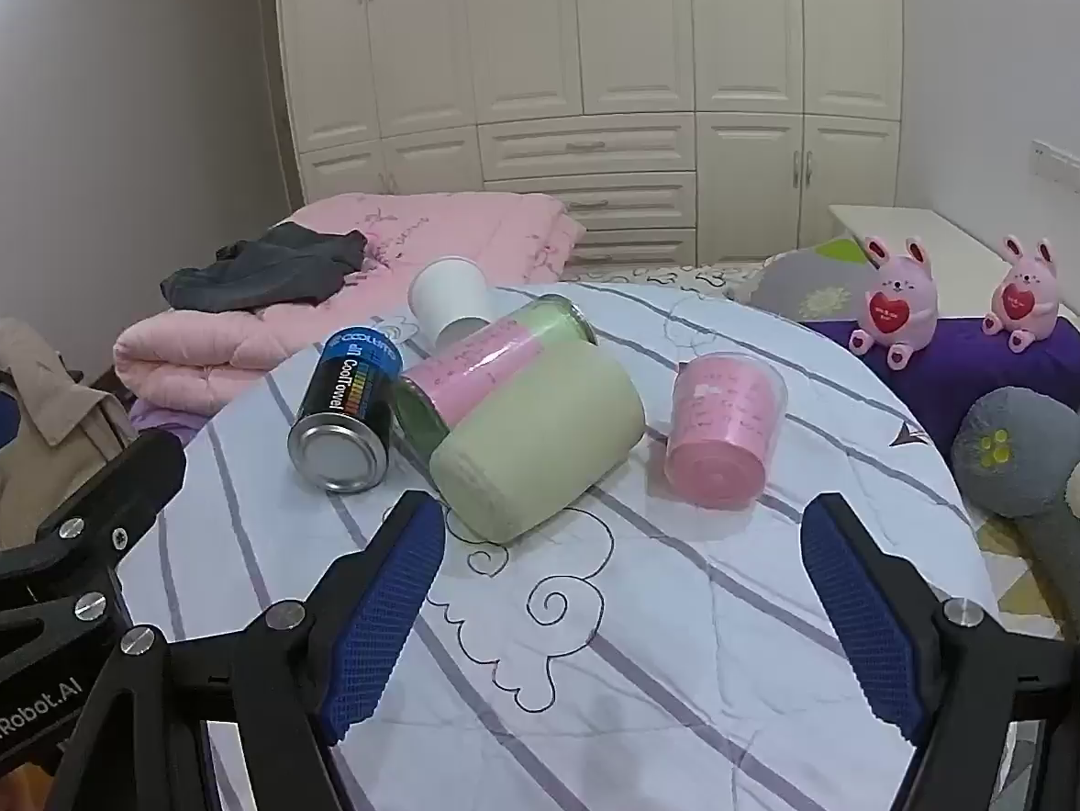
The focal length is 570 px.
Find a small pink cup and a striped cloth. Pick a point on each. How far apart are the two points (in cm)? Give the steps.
Small pink cup: pixel (729, 402), depth: about 29.6 cm
Striped cloth: pixel (622, 713), depth: about 19.7 cm
Offset in the image plane: about 13.3 cm
Depth offset = 29.6 - 19.7 = 9.9 cm
Straight-line distance = sqrt(offset in the image plane^2 + depth offset^2) = sqrt(13.3^2 + 9.9^2) = 16.6 cm
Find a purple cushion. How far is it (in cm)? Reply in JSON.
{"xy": [963, 360], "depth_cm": 68.3}
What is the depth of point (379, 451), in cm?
31.8
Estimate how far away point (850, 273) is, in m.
1.233
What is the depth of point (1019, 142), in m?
1.132
